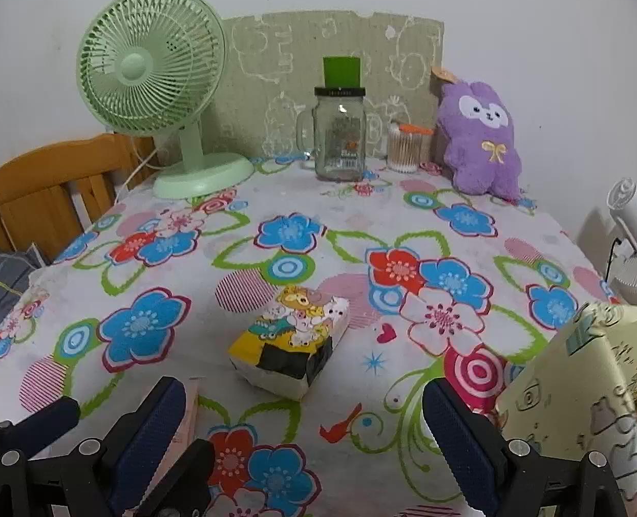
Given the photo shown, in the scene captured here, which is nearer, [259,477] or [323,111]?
[259,477]

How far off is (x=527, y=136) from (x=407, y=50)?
0.29 metres

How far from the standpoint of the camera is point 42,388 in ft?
0.53

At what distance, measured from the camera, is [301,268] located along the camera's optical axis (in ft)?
0.92

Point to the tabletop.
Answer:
[203,260]

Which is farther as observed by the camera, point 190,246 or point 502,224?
point 502,224

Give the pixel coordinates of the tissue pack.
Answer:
(290, 340)

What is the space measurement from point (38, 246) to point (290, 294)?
0.95m

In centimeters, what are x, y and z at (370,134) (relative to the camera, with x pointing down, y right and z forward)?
(-23.1, 9.7, 54.8)

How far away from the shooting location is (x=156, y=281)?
272 mm

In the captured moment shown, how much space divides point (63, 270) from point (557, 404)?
0.47 m

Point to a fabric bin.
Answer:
(613,404)

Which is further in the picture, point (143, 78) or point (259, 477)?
point (143, 78)

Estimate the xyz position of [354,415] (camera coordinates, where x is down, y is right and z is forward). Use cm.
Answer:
(9.0, 2.1, 16.5)

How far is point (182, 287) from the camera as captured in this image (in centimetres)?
26.3

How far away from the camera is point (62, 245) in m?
0.68

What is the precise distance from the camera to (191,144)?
452mm

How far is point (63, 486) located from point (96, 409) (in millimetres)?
156

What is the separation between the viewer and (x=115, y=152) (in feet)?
1.75

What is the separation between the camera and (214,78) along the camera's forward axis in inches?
13.13
